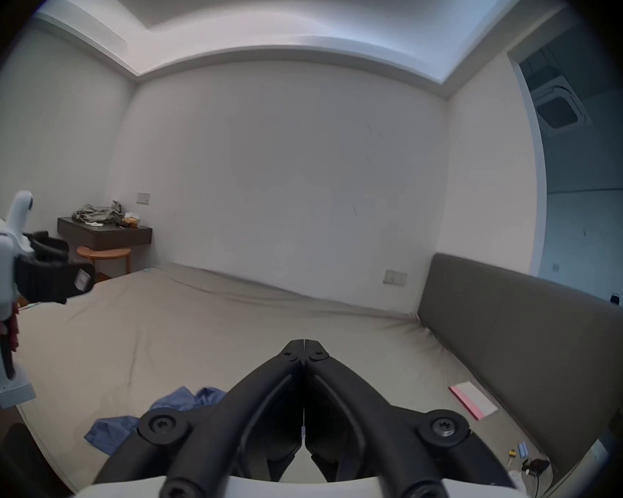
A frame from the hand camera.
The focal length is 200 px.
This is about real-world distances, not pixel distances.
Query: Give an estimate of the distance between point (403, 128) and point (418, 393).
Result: 164.3 cm
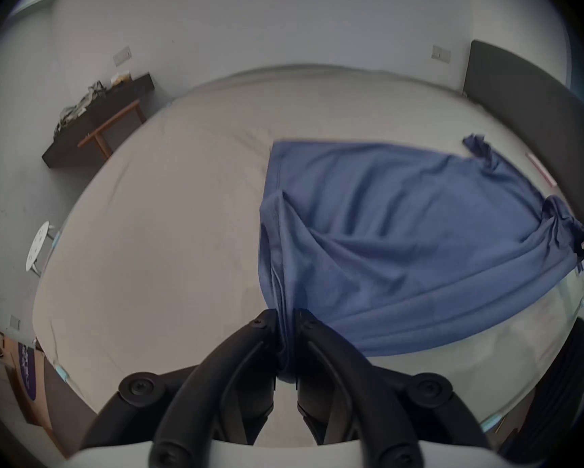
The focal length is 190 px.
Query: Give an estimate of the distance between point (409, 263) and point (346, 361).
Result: 16.3 cm
